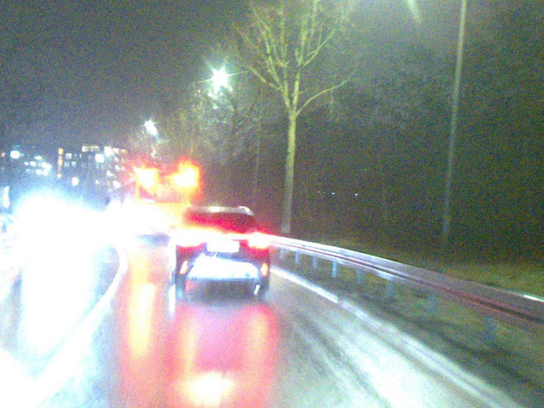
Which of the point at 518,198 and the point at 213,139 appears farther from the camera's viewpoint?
the point at 213,139

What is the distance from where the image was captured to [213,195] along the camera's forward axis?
12314mm

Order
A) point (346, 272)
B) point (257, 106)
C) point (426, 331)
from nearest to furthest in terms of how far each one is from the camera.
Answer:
1. point (426, 331)
2. point (346, 272)
3. point (257, 106)

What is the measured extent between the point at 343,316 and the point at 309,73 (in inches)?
697

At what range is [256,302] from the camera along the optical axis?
40.4 ft

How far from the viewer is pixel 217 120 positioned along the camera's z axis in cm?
3700

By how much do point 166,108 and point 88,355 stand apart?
41855 mm

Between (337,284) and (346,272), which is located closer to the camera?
(337,284)

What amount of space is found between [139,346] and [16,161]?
40271 mm

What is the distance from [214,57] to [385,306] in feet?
46.8

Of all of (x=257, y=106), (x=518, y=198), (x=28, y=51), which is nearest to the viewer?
(x=28, y=51)

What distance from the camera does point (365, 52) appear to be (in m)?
24.5

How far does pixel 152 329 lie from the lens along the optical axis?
31.1 feet

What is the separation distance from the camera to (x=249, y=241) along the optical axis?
12417 mm

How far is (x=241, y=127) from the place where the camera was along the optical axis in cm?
3706

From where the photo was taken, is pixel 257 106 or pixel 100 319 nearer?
pixel 100 319

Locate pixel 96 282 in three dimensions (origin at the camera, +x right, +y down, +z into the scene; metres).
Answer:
(-3.62, 1.55, 15.36)

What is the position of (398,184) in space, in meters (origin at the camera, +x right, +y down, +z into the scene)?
(7.68, -1.10, 45.93)

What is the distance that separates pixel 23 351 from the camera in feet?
26.4

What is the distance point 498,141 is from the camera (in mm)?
33172

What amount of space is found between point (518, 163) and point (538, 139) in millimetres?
6319

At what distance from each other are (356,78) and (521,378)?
1911 centimetres

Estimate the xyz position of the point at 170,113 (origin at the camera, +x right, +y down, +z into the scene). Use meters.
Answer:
(-6.65, -5.63, 49.03)
